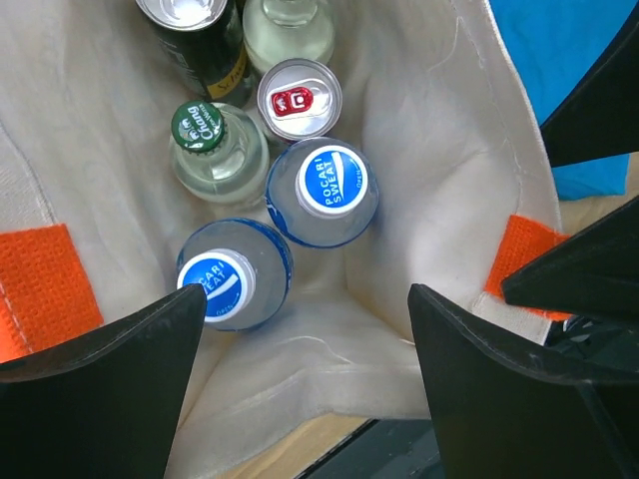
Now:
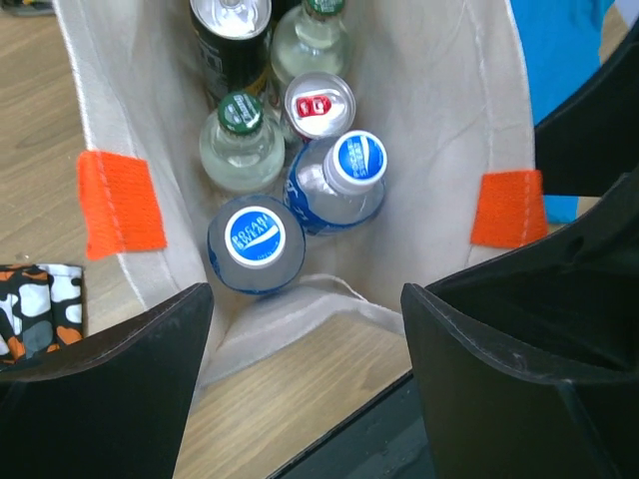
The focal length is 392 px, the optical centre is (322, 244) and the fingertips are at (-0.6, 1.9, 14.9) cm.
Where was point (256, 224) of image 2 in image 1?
[211, 274]
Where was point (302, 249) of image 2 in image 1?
[283, 279]
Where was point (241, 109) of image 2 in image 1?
[197, 123]
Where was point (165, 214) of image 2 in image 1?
[100, 279]
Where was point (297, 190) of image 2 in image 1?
[274, 208]
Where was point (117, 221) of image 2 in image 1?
[18, 319]
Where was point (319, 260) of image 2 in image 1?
[318, 267]
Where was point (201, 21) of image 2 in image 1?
[148, 15]
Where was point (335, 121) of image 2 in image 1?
[320, 116]
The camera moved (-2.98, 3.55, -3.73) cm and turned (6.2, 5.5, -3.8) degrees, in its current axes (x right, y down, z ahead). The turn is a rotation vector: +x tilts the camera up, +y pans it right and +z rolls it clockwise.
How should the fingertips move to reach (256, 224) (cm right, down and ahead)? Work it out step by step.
Same point in image 1: (211, 274)
Lens distortion: small
Corrected for the turn = (211, 274) rotated by (-6.2, -5.5, 3.8) degrees = (164, 310)
Parallax in x = 164 - 256 = -92 px
Pixels from centre = 164 - 322 = -158 px
Depth = (focal length * move right - pixels from centre * move ahead) / parallax = (392 * (-2.98) - (-158) * (-3.73)) / (-92) = (-1168.16 - 589.34) / (-92) = -1757.5 / (-92) = 19.1 cm
Right of the camera = (x - centre x) * depth / focal length = (256 - 322) * 19.1 / 392 = -3.2 cm
Down from the camera = (y - centre y) * depth / focal length = (224 - 244) * 19.1 / 392 = -1.0 cm
From the fingertips = (right, down, depth) - fingertips = (-3.2, -1.0, 19.1) - (-0.6, 1.9, 14.9) = (-2.6, -2.9, 4.2) cm
Between the fingers? no
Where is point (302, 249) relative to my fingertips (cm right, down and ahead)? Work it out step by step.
Same point in image 1: (283, 279)
Lens distortion: small
Corrected for the turn = (283, 279) rotated by (-6.2, -5.5, 3.8) degrees = (240, 319)
Parallax in y = 319 - 249 = 70 px
Pixels from centre = 319 - 244 = 75 px
Depth = (focal length * move down - pixels from centre * move ahead) / parallax = (392 * 3.55 - 75 * (-3.73)) / 70 = (1391.6 - (-279.75)) / 70 = 1671.35 / 70 = 23.9 cm
Right of the camera = (x - centre x) * depth / focal length = (302 - 322) * 23.9 / 392 = -1.2 cm
Down from the camera = (y - centre y) * depth / focal length = (249 - 244) * 23.9 / 392 = 0.3 cm
From the fingertips = (right, down, depth) - fingertips = (-1.2, 0.3, 23.9) - (-0.6, 1.9, 14.9) = (-0.6, -1.6, 9.0) cm
Between the fingers? no
